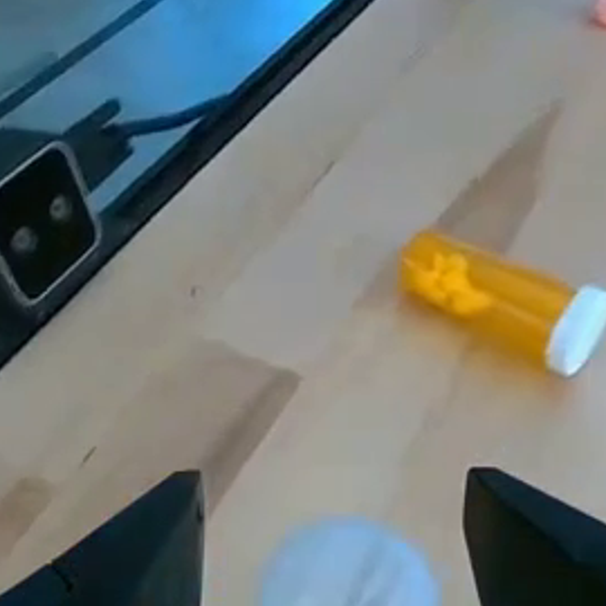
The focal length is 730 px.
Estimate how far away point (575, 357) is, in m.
0.212
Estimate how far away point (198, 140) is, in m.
0.323
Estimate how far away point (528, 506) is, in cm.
9.1
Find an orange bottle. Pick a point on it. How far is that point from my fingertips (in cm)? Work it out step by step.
Where the fingertips would meet: pixel (347, 498), depth ≈ 10.9 cm
Orange bottle: pixel (539, 315), depth ≈ 21.5 cm
Forward = object depth - fingertip depth = 21.5 - 10.9 = 10.6 cm
Right of the fingertips ≈ 6.7 cm
Down from the fingertips ≈ -3.6 cm
Distance = √(forward² + right² + down²) = √(10.6² + 6.7² + (-3.6)²) = 13.0 cm
